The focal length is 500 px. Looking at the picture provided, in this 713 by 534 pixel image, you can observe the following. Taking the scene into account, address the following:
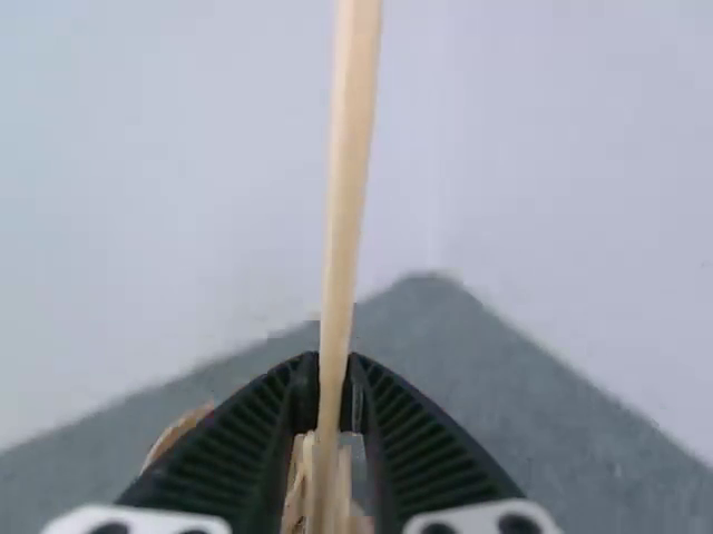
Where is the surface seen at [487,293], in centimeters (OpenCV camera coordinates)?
(15.3, 3.3, 64.1)

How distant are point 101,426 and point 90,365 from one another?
0.237 feet

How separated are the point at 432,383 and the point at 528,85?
32.2 cm

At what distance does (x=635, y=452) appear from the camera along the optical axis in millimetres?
456

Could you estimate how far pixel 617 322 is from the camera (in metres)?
0.526

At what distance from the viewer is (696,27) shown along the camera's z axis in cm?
37.9

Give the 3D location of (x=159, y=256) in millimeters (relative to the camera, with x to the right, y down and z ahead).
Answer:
(-204, -11, 495)

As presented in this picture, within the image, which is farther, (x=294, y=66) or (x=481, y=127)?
(x=481, y=127)

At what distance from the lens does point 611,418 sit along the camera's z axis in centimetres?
48.9

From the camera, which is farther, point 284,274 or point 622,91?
point 284,274

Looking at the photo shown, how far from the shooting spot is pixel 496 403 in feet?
1.641

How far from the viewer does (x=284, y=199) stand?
54.3 cm

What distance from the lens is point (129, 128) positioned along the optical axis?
0.422 meters

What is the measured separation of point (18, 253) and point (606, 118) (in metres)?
0.528

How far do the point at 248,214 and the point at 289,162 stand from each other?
68 millimetres

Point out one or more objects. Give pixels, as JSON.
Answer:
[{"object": "held chopstick", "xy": [348, 167]}]

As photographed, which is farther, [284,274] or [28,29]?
[284,274]

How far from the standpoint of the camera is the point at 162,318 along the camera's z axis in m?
0.527
